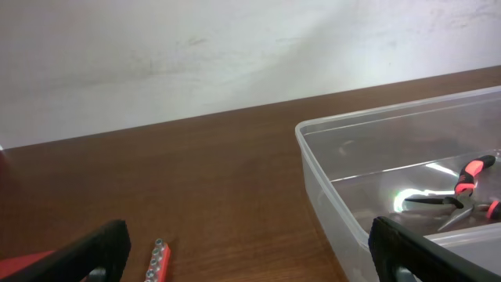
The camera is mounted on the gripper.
**Does the pliers appear on the left or right relative to the tool tip?
(A) left
(B) right**
(B) right

**tcp to the pliers along the approach axis, how far
(A) 7.3 centimeters
(B) 15.0 centimeters
(C) 30.8 centimeters**
(B) 15.0 centimeters

